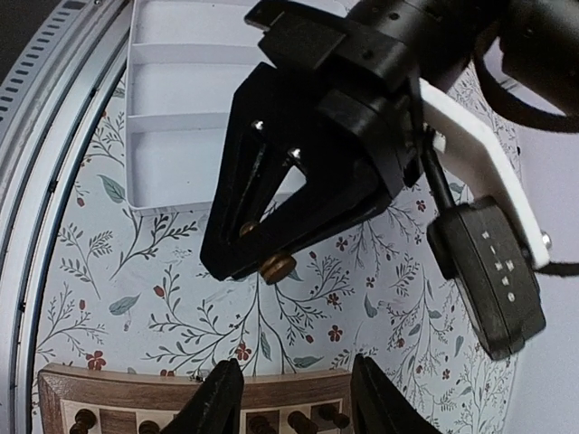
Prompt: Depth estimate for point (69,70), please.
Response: Its depth is about 232 millimetres.

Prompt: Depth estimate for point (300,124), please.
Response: Its depth is about 101 millimetres.

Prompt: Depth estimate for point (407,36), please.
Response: Its depth is about 93 millimetres.

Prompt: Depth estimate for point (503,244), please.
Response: Its depth is about 74 millimetres.

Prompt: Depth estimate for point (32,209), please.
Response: Its depth is about 203 millimetres.

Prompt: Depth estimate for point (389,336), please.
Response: Its depth is about 320 millimetres.

